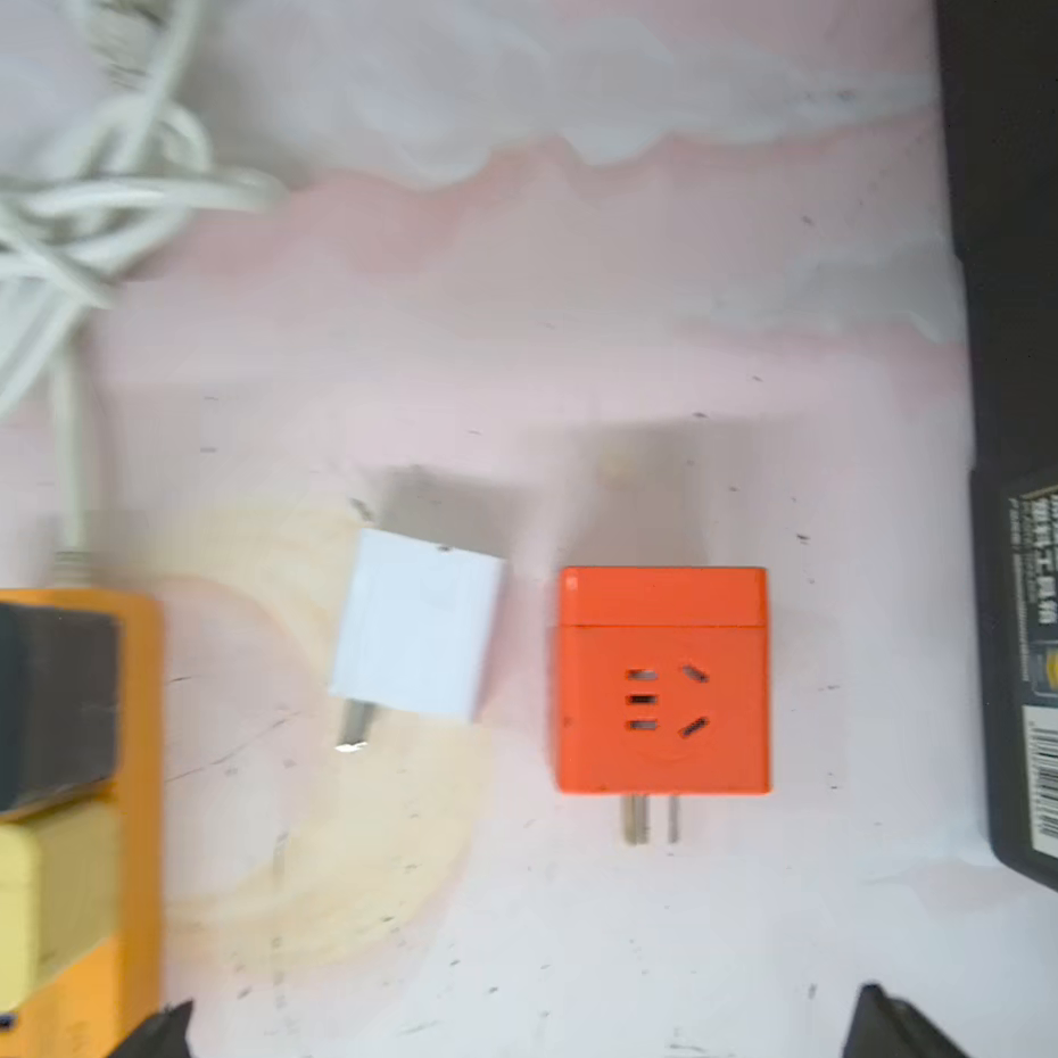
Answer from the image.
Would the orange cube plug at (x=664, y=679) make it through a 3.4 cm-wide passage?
no
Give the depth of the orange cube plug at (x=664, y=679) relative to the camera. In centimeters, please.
21.2 cm
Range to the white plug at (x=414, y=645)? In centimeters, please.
24.3 cm
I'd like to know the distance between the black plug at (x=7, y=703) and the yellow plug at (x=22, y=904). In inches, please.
1.9 in
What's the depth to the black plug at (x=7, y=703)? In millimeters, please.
187 mm
